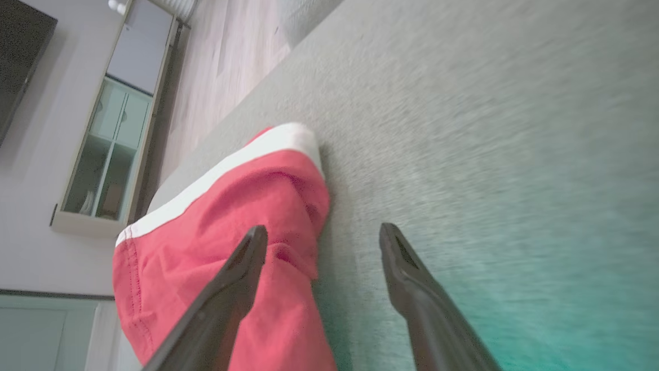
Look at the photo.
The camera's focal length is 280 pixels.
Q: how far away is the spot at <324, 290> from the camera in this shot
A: Close to 140 mm.
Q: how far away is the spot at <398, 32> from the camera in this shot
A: Close to 166 mm.
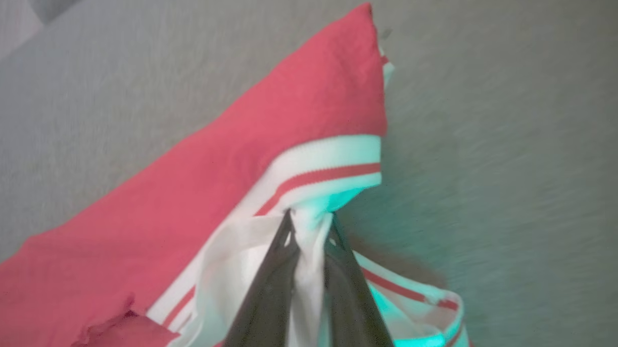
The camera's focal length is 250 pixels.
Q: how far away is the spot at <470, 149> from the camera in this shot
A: Close to 135 mm.
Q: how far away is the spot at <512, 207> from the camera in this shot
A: Close to 125 mm.
